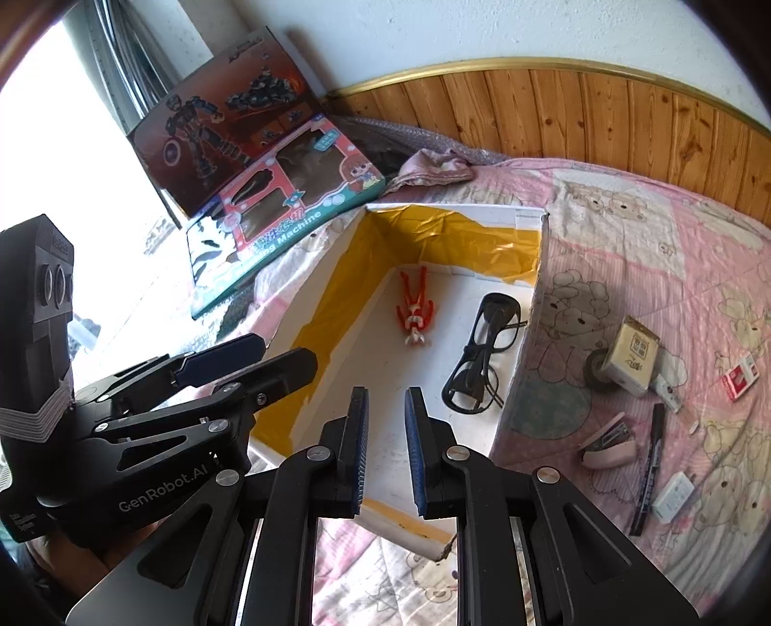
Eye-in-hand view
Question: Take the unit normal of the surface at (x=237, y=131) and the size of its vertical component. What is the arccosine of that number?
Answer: 81 deg

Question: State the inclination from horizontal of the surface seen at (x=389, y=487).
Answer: 2 deg

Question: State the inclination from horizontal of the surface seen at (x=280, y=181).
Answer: 28 deg

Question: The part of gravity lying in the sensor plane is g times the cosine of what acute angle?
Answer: 48 deg

